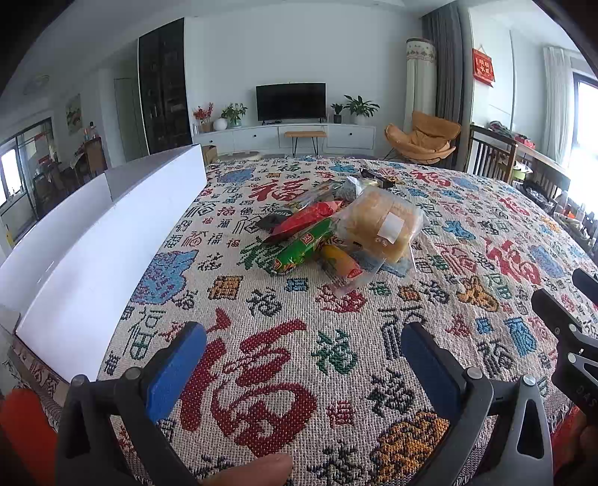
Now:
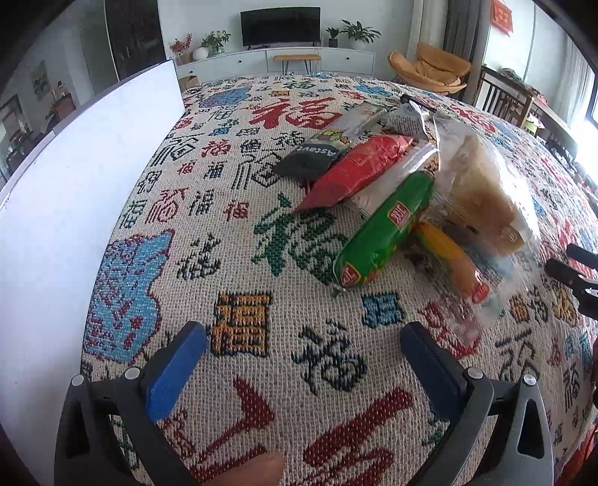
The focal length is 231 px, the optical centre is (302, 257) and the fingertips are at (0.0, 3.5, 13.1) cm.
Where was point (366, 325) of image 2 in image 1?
[285, 290]
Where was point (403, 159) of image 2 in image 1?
[330, 214]
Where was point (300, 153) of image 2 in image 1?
[271, 215]
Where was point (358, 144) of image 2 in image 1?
[303, 208]
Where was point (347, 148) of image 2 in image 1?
[297, 211]
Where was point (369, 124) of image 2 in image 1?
[324, 195]
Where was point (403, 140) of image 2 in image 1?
[334, 203]
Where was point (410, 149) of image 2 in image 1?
[340, 208]
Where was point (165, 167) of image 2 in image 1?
[194, 219]
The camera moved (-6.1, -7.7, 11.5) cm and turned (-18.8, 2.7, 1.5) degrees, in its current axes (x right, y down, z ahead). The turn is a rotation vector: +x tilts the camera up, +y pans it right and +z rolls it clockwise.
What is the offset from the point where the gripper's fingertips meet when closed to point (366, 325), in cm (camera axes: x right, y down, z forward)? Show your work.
Match in image 1: (285, 290)
Lens distortion: small
With the camera's turn undone = (285, 290) rotated by (18.8, -2.7, -1.5) degrees = (274, 214)
Parallax in y = 214 − 325 = -111 px
Pixels from centre = 214 − 257 = -43 px
Depth = (focal length × move down − pixels from centre × move ahead) ÷ parallax = (231 × (-7.7) − (-43) × 11.5) ÷ (-111) = (-1778.7 − (-494.5)) ÷ (-111) = -1284.2 ÷ (-111) = 11.6 cm
Right of the camera ≈ 3.4 cm
Down from the camera ≈ 3.6 cm
Offset = (right, down, depth) − fingertips = (3.4, 3.6, 11.6) − (0.0, 3.5, 13.1) = (3.4, 0.1, -1.5) cm
Would the fingertips close on that exact spot? maybe
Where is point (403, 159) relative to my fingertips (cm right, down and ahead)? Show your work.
Match in image 1: (330, 214)
Lens distortion: too large to triangulate
Depth by eye ≈ 16.3 cm
Right of the camera ≈ 8.3 cm
Down from the camera ≈ -8.0 cm
Offset = (right, down, depth) − fingertips = (8.3, -8.0, 16.3) − (0.0, 3.5, 13.1) = (8.3, -11.5, 3.2) cm
Would the fingertips close on that exact spot? no
